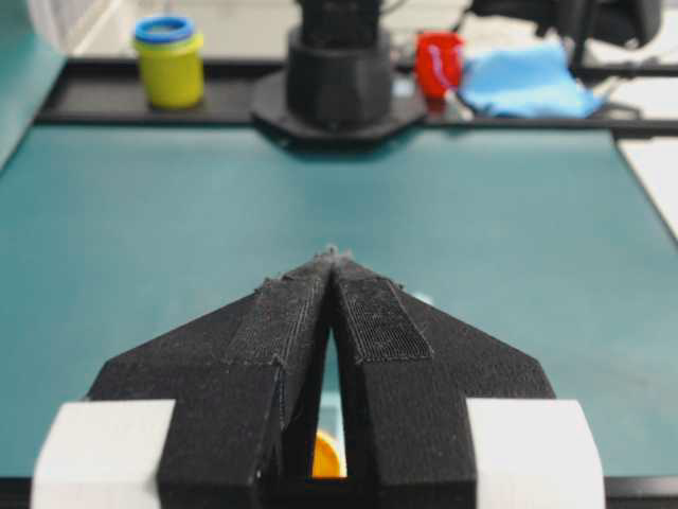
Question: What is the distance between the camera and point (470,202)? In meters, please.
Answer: Close to 0.699 meters.

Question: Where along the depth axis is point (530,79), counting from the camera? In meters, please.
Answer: 0.891 meters or so.

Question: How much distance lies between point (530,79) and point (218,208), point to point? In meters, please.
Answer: My estimate is 0.472 meters.

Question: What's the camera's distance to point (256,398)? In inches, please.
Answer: It's 2.6 inches away.

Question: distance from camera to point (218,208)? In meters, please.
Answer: About 0.675 meters.

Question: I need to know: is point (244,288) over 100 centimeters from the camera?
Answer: No.

